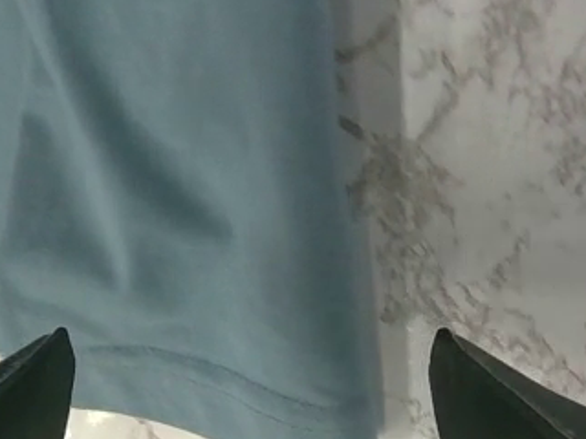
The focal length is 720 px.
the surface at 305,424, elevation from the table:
1.6 centimetres
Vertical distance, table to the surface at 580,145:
0.0 centimetres
